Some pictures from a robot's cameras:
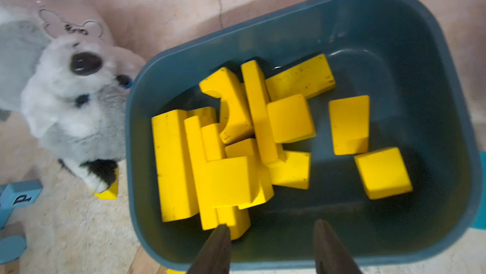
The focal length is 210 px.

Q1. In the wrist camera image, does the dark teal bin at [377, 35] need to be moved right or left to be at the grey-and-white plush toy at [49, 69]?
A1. left

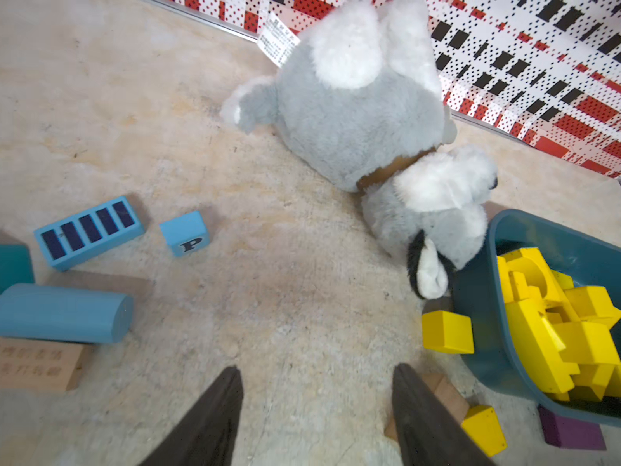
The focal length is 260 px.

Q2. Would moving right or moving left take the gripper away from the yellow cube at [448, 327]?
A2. left

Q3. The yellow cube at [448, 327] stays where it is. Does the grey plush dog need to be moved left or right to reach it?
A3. right

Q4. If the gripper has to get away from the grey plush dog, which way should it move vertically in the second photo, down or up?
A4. down

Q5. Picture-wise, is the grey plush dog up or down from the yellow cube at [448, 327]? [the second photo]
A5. up

